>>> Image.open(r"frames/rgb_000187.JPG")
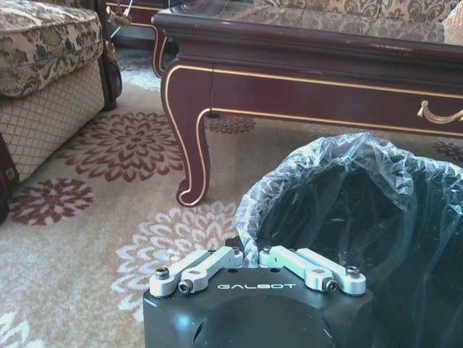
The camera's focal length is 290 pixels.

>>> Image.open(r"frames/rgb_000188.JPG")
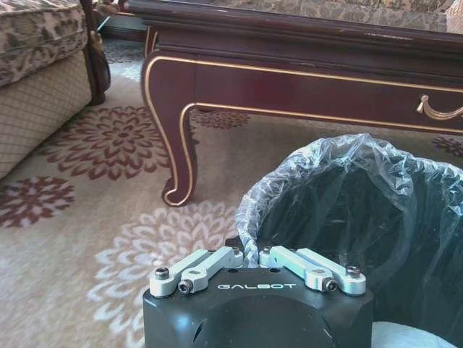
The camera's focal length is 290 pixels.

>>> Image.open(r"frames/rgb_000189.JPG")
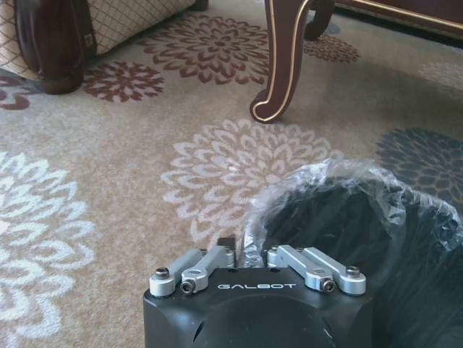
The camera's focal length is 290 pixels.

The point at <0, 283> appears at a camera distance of 40 centimeters.
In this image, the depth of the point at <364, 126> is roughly 81 centimeters.
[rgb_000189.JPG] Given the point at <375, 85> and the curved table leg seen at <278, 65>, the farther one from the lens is the point at <375, 85>.
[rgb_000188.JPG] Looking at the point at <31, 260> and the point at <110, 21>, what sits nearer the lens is the point at <31, 260>.
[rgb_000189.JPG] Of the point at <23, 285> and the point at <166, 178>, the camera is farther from the point at <166, 178>.
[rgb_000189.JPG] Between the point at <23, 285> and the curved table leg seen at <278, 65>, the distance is 62 centimeters.
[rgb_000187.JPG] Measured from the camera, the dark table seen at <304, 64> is 62 centimeters away.
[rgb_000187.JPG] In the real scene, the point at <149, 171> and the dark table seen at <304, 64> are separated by 63 centimeters, point to point.
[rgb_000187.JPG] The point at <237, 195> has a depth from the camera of 93 centimeters.
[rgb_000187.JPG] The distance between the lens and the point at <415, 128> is 70 centimeters.
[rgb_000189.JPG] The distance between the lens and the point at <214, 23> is 118 centimeters.
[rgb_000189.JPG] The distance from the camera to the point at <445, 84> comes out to 110 centimeters.
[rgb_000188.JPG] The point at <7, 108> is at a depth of 76 centimeters.
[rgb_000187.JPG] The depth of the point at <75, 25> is 87 centimeters.
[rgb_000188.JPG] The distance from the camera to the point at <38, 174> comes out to 87 centimeters.
